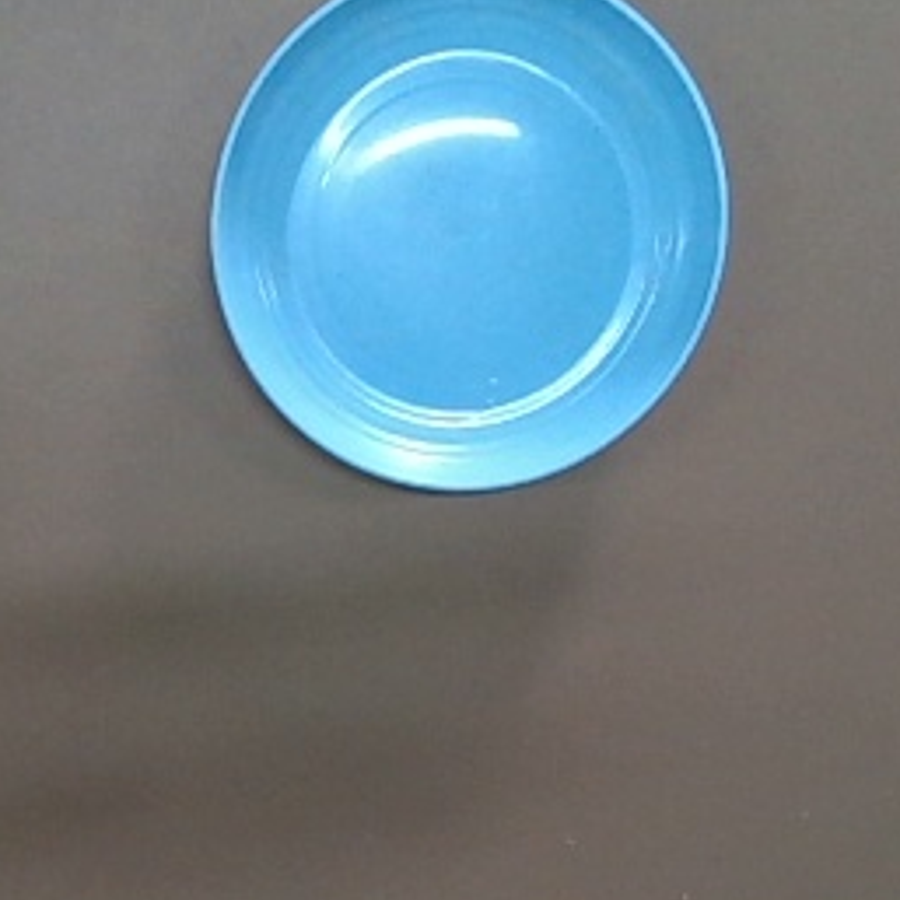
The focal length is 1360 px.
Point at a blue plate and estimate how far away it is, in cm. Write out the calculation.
Pixel: (471, 215)
Edges: (215, 222), (726, 222)
Size in the image = 726 - 215 = 511 px
True size ≈ 19.6 cm
Depth = focal length · true size / size in the image = 1360 · 19.6 / 511 = 52.2 cm
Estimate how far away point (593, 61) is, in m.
0.516
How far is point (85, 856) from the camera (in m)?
0.607
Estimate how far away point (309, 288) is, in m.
0.540
